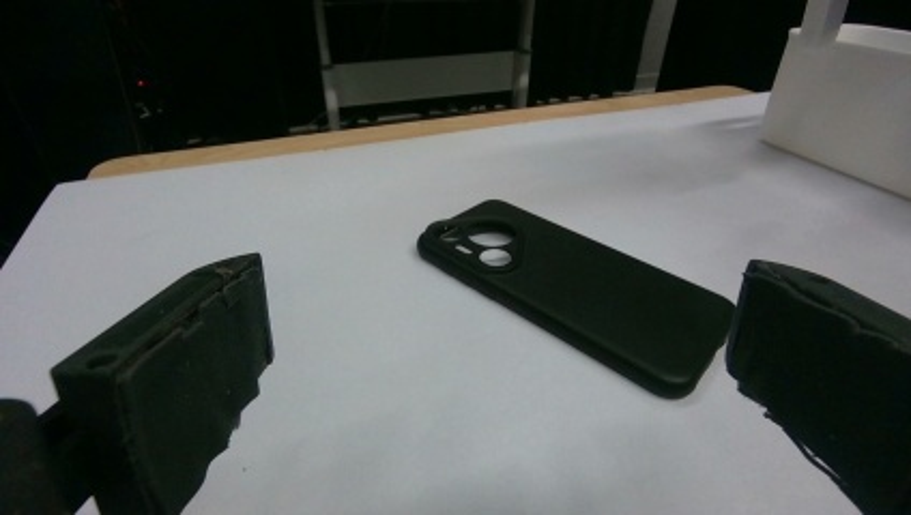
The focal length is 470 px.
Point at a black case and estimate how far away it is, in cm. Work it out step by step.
Position in the image: (581, 290)
Opposite edges: (442, 221), (713, 357)
Span in pixels = √((713 − 442)² + (357 − 221)²) = 303 px
Physical span ≈ 15.9 cm
Distance from the camera = focal length × physical span ÷ span in pixels = 470 × 15.9 ÷ 303 = 24.7 cm
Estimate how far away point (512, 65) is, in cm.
186.0
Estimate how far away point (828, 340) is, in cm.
7.0
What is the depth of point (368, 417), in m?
0.186
